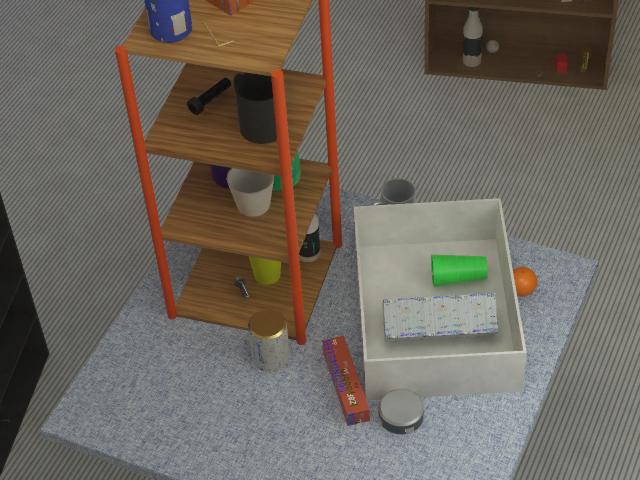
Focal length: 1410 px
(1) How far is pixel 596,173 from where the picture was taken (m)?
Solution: approximately 4.23 meters
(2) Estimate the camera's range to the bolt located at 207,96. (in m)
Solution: approximately 2.57 meters
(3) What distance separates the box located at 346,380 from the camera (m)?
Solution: approximately 2.68 meters
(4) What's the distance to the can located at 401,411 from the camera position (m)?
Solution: approximately 2.63 meters
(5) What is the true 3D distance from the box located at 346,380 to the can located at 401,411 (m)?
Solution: approximately 0.13 meters
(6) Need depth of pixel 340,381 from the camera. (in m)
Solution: approximately 2.68 meters
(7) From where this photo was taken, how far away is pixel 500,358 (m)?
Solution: approximately 2.61 meters
